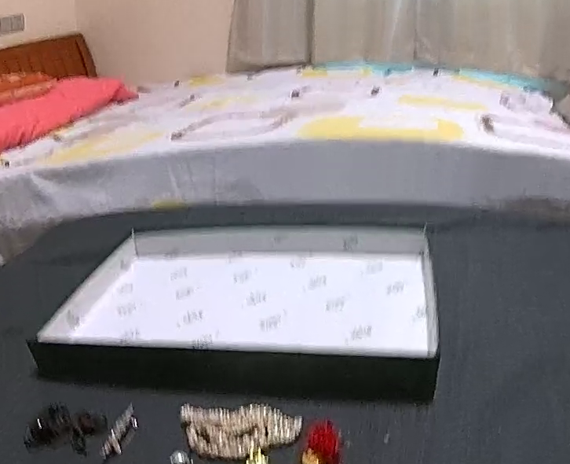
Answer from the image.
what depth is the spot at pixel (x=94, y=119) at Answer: 1479 mm
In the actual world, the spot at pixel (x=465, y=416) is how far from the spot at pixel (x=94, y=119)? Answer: 1505 mm
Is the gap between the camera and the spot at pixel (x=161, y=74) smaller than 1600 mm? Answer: nope
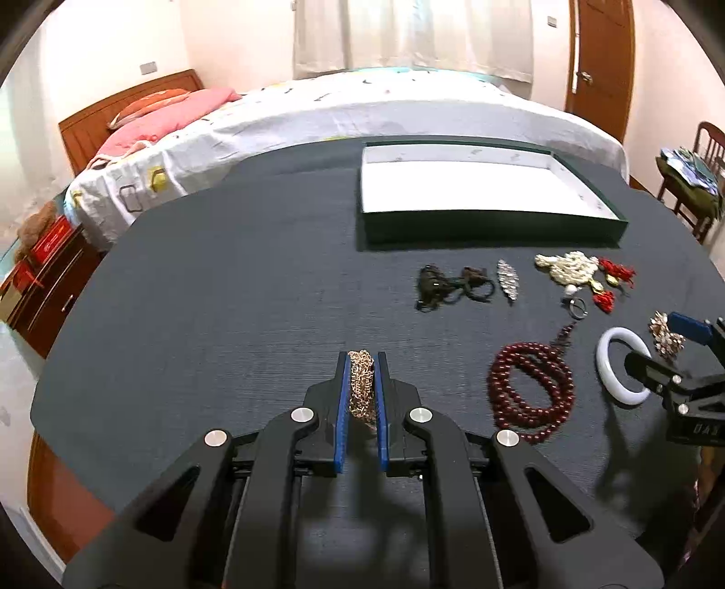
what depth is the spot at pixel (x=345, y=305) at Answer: 214 mm
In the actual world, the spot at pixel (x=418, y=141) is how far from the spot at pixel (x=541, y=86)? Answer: 2075 mm
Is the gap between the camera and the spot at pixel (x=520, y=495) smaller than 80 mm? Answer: yep
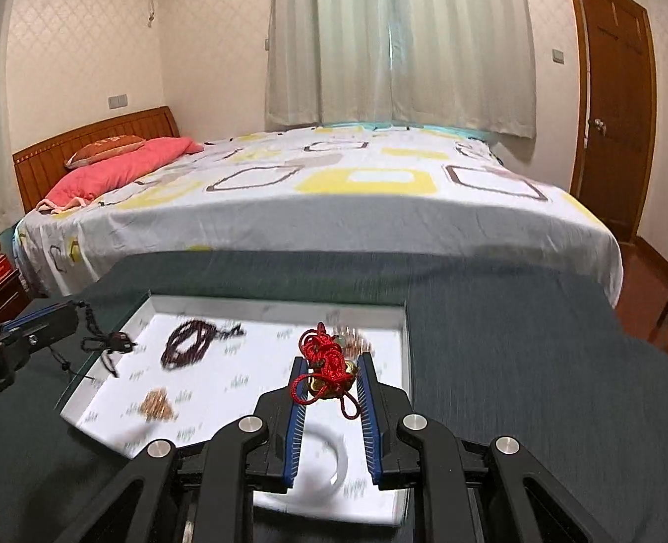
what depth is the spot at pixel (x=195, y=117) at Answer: 1873 mm
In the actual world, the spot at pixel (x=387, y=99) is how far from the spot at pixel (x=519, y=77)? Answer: 841 mm
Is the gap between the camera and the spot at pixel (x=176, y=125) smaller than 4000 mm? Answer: yep
